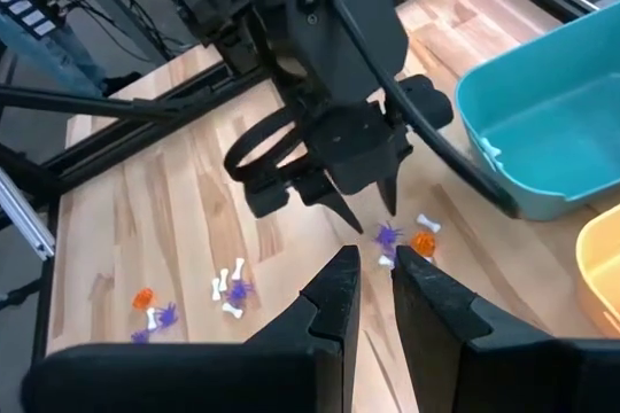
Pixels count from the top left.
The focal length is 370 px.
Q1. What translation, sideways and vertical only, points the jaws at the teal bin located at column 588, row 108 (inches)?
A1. 9.0 inches right, 0.6 inches up

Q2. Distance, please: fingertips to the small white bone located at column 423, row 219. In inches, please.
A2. 10.5 inches

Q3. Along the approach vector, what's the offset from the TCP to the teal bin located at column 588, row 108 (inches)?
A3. 11.1 inches

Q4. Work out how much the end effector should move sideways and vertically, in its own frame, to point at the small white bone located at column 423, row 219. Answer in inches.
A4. 2.5 inches right, 3.5 inches down

